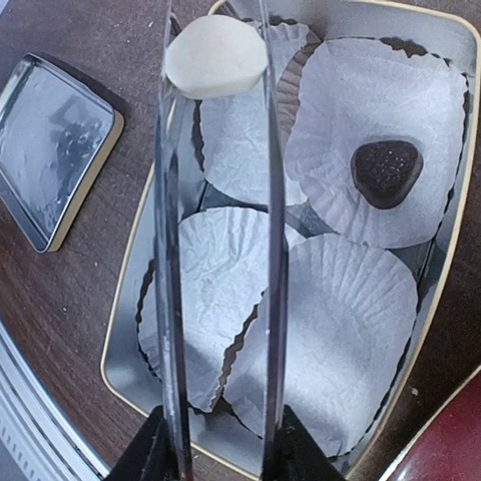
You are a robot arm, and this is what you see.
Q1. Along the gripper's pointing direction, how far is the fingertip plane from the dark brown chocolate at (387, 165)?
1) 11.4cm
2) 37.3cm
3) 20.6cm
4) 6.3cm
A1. 4) 6.3cm

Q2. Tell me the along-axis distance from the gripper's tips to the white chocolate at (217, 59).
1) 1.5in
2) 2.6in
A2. 1) 1.5in

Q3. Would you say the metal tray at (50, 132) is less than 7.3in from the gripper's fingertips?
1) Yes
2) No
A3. 2) No

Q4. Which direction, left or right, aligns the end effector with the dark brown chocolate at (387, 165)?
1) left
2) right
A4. 2) right

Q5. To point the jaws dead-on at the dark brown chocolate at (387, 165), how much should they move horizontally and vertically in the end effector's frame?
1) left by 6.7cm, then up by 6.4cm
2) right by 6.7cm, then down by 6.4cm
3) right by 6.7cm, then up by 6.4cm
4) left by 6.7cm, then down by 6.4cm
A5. 3) right by 6.7cm, then up by 6.4cm

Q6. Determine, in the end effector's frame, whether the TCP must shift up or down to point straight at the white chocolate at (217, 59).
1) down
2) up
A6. 2) up

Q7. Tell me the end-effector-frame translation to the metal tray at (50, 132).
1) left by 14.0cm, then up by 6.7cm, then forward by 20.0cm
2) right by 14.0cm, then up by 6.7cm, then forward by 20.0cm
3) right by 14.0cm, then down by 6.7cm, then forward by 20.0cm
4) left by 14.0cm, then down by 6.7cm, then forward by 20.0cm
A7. 1) left by 14.0cm, then up by 6.7cm, then forward by 20.0cm

